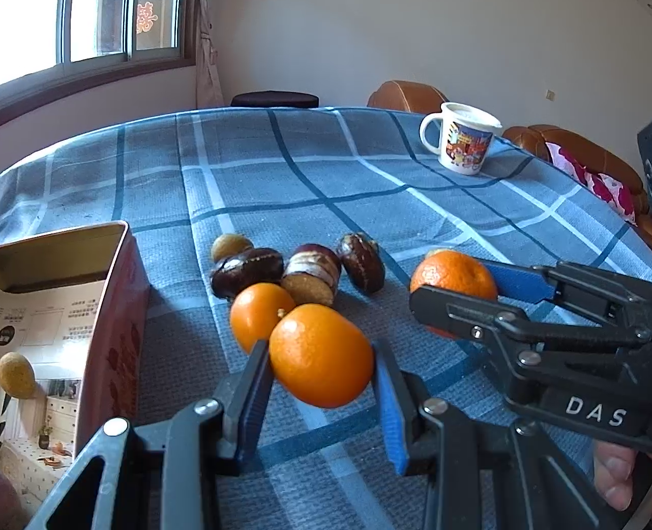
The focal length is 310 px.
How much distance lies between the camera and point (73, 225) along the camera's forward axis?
0.232m

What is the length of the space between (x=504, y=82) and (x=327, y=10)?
60.27 inches

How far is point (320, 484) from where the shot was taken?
0.106m

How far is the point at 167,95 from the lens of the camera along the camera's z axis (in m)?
1.582

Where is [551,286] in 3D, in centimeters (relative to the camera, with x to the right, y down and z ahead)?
(11.8, 1.1, 13.1)

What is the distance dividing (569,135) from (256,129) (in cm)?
285.1

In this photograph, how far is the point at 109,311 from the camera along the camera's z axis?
11.5cm

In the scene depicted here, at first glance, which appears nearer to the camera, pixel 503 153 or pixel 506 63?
pixel 503 153

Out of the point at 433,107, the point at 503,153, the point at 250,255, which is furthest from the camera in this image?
the point at 433,107

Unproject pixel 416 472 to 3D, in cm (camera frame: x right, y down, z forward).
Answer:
(2.3, 5.2, 6.3)

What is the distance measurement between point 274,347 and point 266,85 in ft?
8.362

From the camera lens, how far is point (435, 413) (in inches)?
2.88

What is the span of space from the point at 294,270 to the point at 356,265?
0.038 m

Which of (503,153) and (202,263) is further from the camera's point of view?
(503,153)

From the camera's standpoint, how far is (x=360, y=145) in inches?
16.76

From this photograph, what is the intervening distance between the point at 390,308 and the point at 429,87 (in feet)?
5.054

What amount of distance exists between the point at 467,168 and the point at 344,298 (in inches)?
14.22

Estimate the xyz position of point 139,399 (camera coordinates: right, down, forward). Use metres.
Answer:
(-0.093, 0.067, 0.125)

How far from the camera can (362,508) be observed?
98 mm

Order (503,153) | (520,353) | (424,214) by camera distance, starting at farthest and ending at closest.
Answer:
(503,153) → (424,214) → (520,353)

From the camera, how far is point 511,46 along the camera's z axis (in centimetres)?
173.5

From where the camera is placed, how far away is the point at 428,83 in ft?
6.763

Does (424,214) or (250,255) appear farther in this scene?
(424,214)
